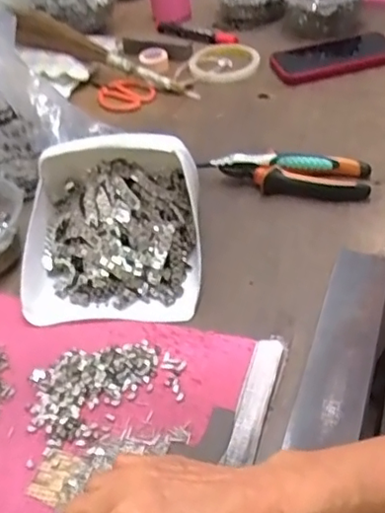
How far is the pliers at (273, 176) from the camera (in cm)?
62.3
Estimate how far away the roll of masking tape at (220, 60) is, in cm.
84.6
